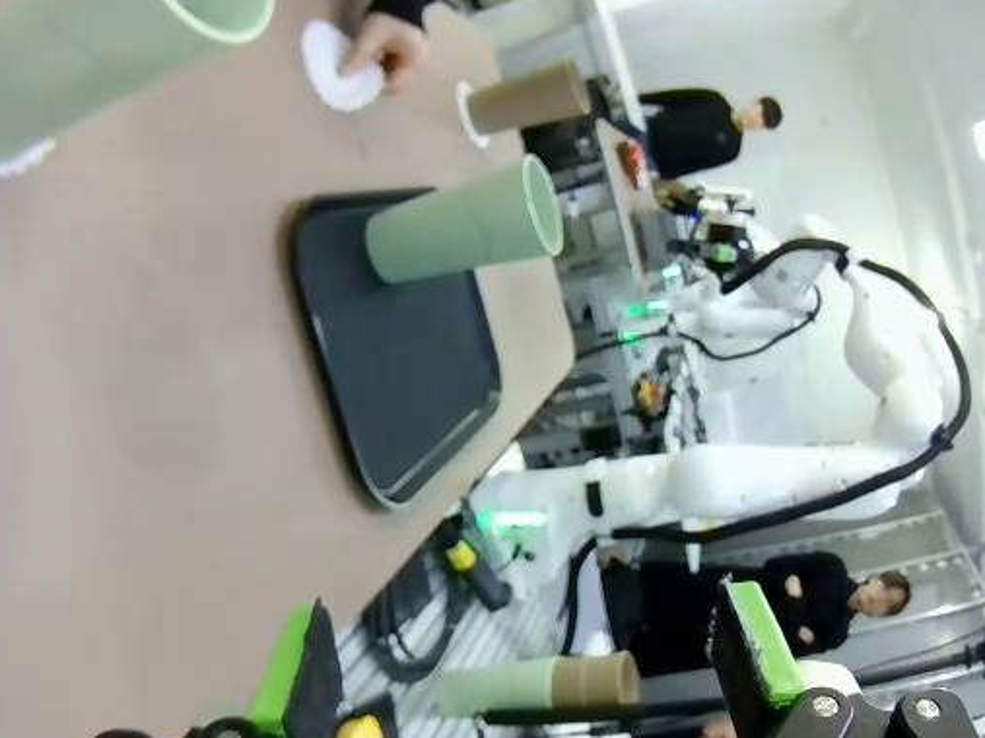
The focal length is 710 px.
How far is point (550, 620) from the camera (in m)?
1.284
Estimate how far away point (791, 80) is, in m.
4.215
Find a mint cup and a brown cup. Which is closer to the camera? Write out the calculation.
Mint cup: at (502, 216), depth ≈ 56.0 cm
Brown cup: at (544, 96), depth ≈ 88.6 cm
Depths: 56.0 < 88.6
Answer: mint cup
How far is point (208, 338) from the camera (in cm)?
42.2
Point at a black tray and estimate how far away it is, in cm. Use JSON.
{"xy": [403, 352], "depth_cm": 64.4}
